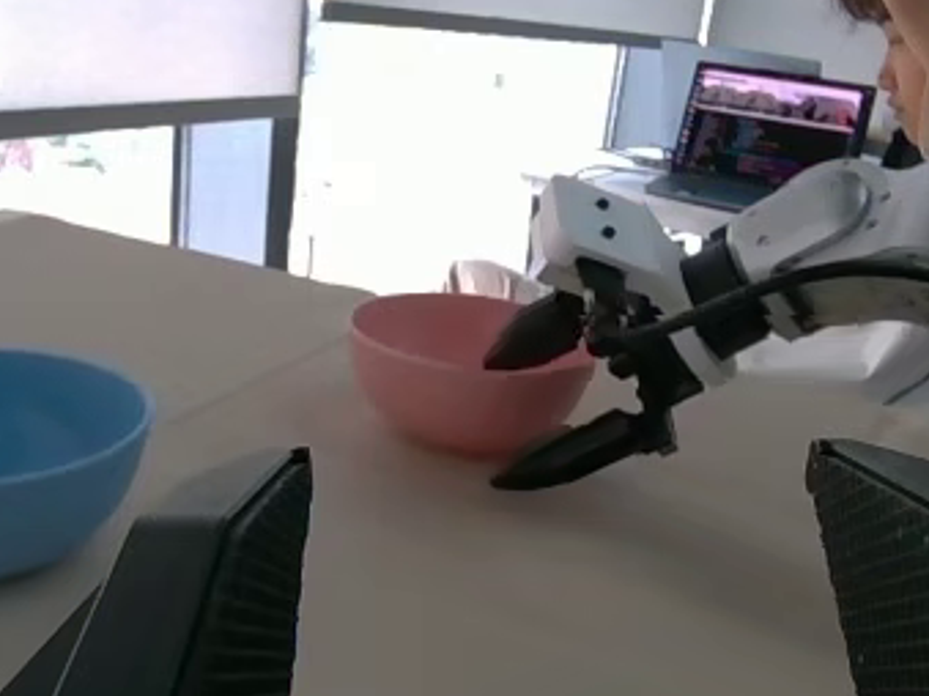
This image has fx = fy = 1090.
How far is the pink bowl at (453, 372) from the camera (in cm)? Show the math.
Physical size ~ 11.3 cm
Endpoints: (356, 356), (583, 394)
Apparent size = sqrt((583 - 356)**2 + (394 - 356)**2) = 230 px
Distance from the camera = focal length * physical size / apparent size = 1090 * 11.3 / 230 = 53.6 cm
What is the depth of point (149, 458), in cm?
50.8
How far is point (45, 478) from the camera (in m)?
0.375
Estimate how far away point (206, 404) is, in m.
0.582
